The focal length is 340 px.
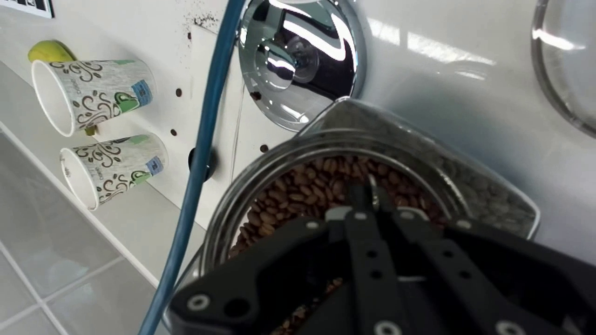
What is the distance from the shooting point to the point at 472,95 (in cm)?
23.2

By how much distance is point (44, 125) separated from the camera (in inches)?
26.00

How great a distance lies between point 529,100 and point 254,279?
0.685ft

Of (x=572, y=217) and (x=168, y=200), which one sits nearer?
(x=572, y=217)

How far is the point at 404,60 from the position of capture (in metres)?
0.25

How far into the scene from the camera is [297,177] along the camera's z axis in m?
0.21

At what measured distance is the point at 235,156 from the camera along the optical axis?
1.338ft

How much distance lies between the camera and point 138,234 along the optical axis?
496 millimetres

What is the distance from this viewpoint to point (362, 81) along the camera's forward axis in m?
0.27

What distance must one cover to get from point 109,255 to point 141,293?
80 millimetres

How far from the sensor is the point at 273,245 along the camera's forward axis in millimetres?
109

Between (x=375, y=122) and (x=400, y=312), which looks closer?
(x=400, y=312)

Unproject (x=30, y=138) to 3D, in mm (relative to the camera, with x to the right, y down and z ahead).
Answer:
(-492, -54, 621)

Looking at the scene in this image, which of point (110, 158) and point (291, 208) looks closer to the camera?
point (291, 208)

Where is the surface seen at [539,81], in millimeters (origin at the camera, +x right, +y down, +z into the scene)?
(128, -47, 183)

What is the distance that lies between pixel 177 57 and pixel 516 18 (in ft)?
1.13

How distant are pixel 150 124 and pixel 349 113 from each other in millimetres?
386

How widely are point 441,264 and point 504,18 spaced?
18.3cm

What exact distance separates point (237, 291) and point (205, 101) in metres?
0.13

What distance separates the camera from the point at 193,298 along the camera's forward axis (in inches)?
3.42

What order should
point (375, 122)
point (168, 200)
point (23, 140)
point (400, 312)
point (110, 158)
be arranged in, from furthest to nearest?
point (23, 140)
point (168, 200)
point (110, 158)
point (375, 122)
point (400, 312)

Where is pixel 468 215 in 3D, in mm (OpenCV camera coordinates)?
(85, 24, 173)

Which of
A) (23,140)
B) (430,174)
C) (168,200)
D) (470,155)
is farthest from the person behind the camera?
(23,140)
